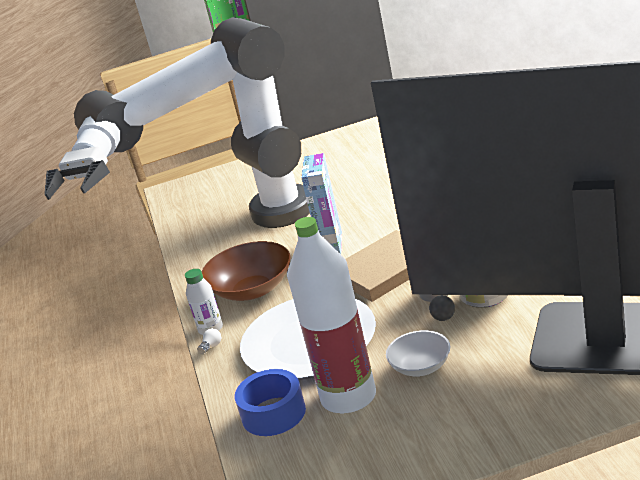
**Question:** How far is the bowl at pixel x=247, y=270 from where the picture was taken? Tell me briefly.
**Answer:** The camera is 193cm from the bowl at pixel x=247, y=270.

**Question:** How far is the bottle at pixel x=202, y=302 from where the picture was taken? Tell me briefly.
**Answer:** The camera is 175cm from the bottle at pixel x=202, y=302.

**Question:** How far is the ball at pixel x=442, y=308 from where the picture was taken? Tell me briefly.
**Answer:** The camera is 164cm from the ball at pixel x=442, y=308.

**Question:** How far is the point at x=235, y=408 from where the picture was taken? Tell me briefly.
**Answer:** The camera is 159cm from the point at x=235, y=408.

**Question:** How far is the point at x=288, y=122 from where the picture was taken? Tell me briefly.
**Answer:** The camera is 394cm from the point at x=288, y=122.

**Question:** How far is the point at x=448, y=266 from where the picture was taken? Tell me briefly.
**Answer:** The camera is 155cm from the point at x=448, y=266.

**Question:** From the viewpoint of this shot, is the point at x=613, y=165 under 80cm away? Write 1 for yes and 0 for no.
**Answer:** 0

**Question:** What's the camera depth reading for the point at x=74, y=421? Tell me briefly.
**Answer:** That's 308cm.

